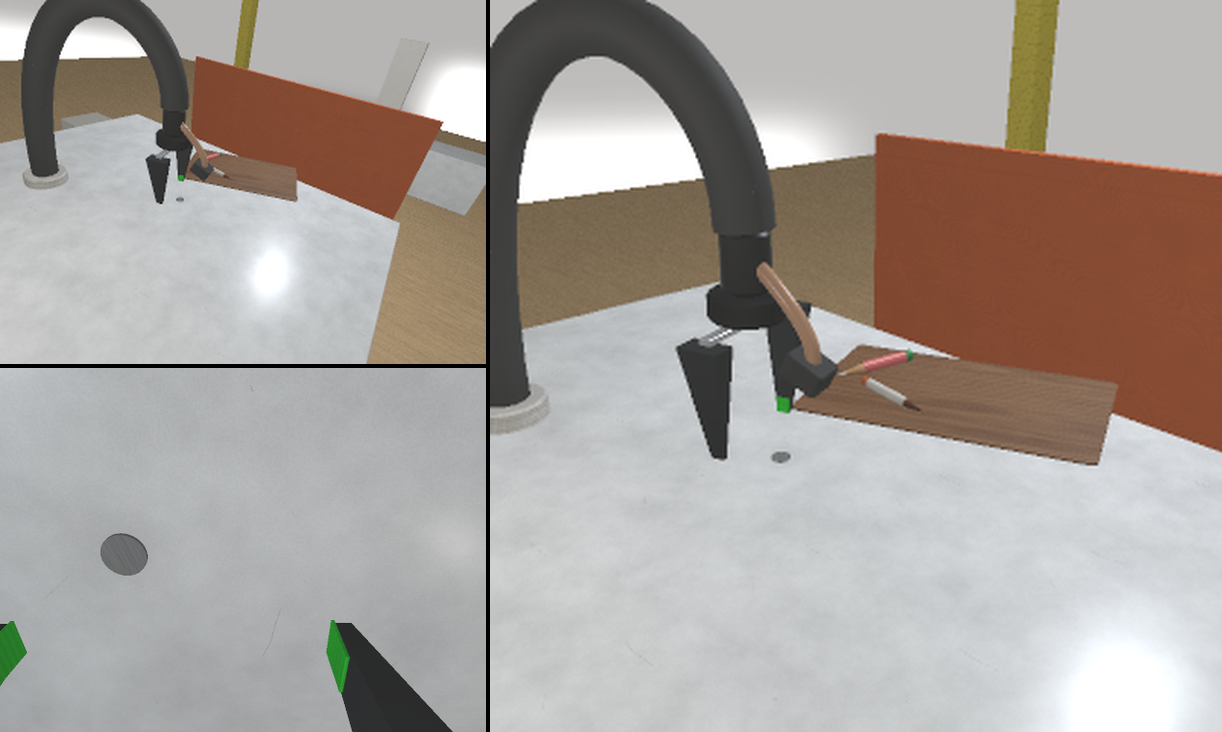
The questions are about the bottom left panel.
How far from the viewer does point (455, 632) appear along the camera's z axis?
0.487 ft

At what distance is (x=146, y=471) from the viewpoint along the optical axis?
11.4 cm

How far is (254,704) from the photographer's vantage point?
0.564 feet

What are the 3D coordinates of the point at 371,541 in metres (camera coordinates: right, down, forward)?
(0.052, -0.003, 0.127)

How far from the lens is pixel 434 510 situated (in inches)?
4.77

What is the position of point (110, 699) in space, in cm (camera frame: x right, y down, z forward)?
(-7.4, 8.4, 17.0)

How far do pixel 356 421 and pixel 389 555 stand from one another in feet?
0.19

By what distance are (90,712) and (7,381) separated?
166mm

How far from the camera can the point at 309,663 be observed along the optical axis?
158mm

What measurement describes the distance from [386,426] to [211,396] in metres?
0.06

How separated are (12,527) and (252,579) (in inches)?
3.95

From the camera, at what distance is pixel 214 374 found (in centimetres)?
10.0

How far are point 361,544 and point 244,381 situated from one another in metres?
0.07

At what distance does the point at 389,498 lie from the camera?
0.12m

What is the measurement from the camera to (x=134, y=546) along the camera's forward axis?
125mm

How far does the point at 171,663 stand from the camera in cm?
15.8

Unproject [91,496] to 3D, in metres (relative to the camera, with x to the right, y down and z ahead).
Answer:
(-0.058, -0.021, 0.118)
